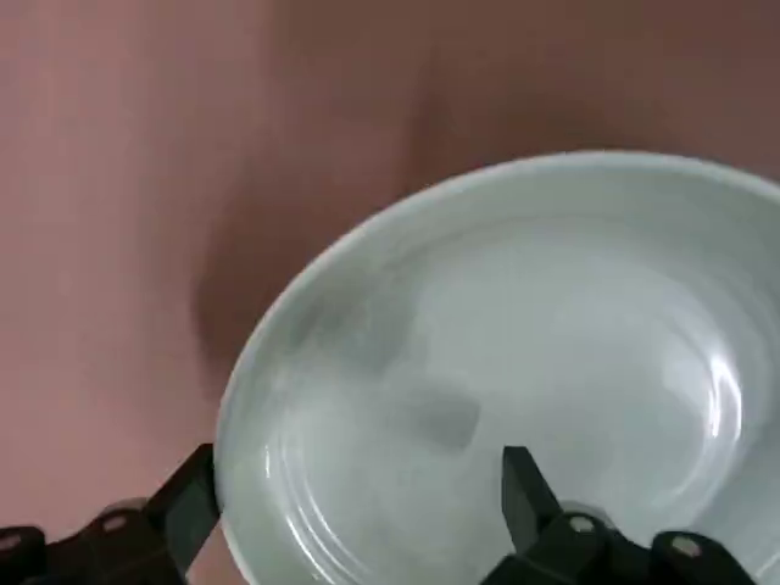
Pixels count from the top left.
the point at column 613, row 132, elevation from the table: 0.0 cm.
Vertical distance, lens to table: 13.1 cm.
